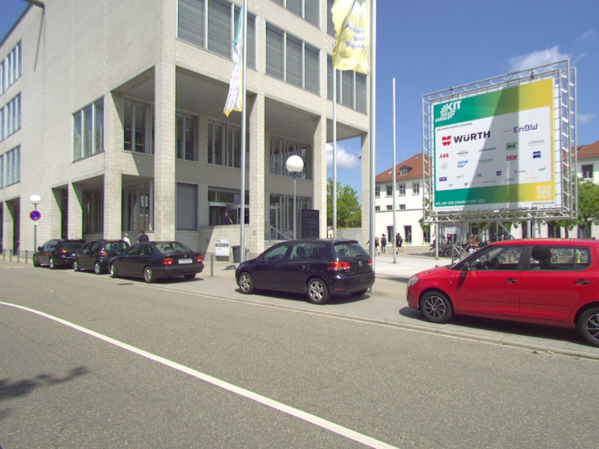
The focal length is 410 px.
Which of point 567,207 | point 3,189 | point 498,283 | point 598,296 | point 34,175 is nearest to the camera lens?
point 598,296

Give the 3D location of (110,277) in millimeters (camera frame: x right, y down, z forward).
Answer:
(-7338, 1989, 15885)

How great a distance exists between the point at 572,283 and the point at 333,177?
13179mm

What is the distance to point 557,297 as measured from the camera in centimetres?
608

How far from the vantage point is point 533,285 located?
6284 millimetres

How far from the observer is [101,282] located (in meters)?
15.1

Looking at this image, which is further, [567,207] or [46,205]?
[46,205]

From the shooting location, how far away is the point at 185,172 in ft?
81.6

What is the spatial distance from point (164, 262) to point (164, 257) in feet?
0.53

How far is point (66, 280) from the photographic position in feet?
51.1

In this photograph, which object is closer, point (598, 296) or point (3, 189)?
point (598, 296)

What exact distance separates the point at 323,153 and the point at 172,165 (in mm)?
10774

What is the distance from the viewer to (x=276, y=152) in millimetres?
31921

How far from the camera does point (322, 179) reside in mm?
26001

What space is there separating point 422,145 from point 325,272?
4938mm

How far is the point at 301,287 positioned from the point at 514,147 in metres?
6.25

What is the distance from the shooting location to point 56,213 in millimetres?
27957

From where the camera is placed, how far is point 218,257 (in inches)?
945

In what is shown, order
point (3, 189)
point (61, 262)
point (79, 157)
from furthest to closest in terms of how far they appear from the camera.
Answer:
1. point (3, 189)
2. point (79, 157)
3. point (61, 262)

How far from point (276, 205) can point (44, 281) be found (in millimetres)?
18552

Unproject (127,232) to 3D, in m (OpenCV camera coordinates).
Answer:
(-10.95, 0.50, 26.06)

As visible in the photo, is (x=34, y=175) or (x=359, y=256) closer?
(x=359, y=256)

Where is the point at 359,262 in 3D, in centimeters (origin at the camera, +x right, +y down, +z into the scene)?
(138, 87, 951)
